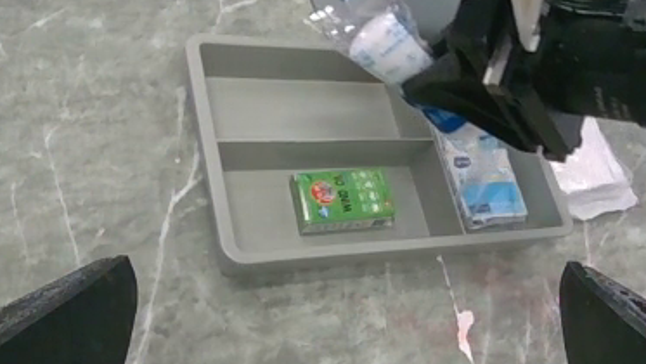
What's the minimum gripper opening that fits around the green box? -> approx. 3.6 cm
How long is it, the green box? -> approx. 5.8 cm
